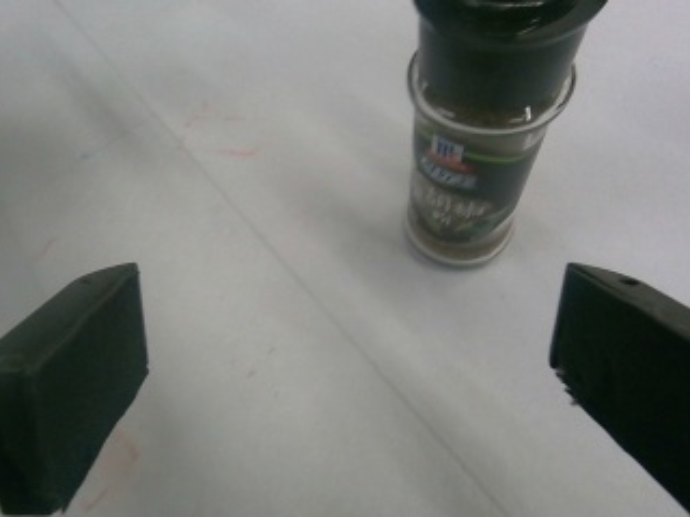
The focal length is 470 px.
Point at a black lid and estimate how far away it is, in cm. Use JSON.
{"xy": [499, 44], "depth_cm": 9.6}
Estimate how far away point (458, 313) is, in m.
0.172
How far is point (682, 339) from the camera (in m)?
0.067
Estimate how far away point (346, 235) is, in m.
0.196
